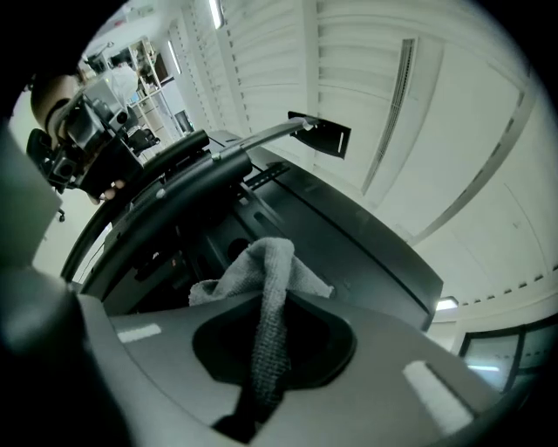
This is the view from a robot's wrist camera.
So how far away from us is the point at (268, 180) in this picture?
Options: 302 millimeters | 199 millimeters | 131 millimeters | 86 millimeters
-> 302 millimeters
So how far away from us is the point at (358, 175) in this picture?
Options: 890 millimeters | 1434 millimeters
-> 1434 millimeters
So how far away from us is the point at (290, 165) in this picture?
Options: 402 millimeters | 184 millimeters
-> 402 millimeters
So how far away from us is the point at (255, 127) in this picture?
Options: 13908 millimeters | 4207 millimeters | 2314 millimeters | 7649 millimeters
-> 2314 millimeters
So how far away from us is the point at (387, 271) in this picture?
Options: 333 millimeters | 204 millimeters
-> 204 millimeters
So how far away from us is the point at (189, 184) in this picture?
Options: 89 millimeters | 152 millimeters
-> 152 millimeters
